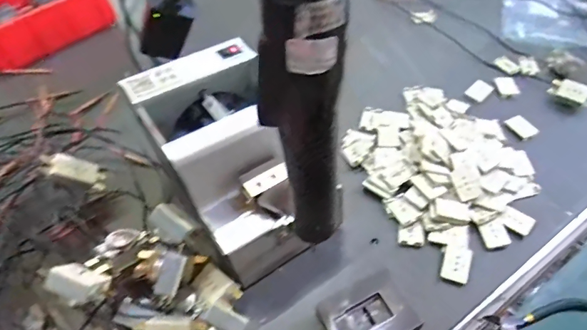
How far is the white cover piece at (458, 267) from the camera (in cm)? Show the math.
Endpoints: (460, 245), (454, 283)
Physical size ≈ 4.1 cm
Size in pixels = sqrt((460 - 454)^2 + (283 - 245)^2) = 38 px
Focal length ≈ 400 px
Depth = focal length * physical size / size in pixels = 400 * 4.1 / 38 = 43.2 cm
